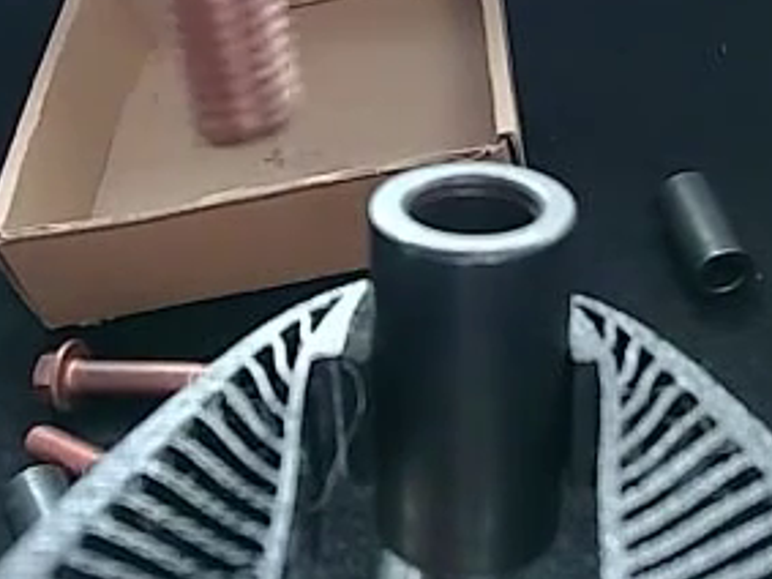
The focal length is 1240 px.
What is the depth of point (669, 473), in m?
0.101
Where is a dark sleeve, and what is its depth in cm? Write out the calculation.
Position in the image: (473, 386)
Edge pixels: (369, 372), (571, 372)
Apparent size = 571 − 369 = 202 px
True size ≈ 2.0 cm
Depth = focal length × true size ÷ apparent size = 1240 × 2.0 ÷ 202 = 12.3 cm
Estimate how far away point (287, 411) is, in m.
0.108
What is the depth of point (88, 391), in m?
0.357
